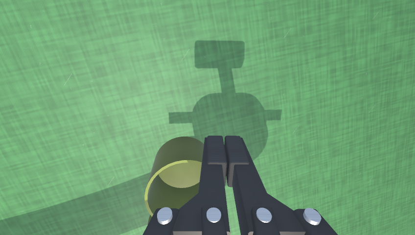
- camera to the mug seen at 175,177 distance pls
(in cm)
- About 26.5 cm
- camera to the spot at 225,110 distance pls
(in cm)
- About 25.9 cm
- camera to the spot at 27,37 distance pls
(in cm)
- About 19.9 cm
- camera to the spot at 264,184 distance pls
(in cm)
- About 30.2 cm
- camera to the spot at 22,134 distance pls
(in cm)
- About 22.0 cm
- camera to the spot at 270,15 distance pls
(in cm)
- About 23.9 cm
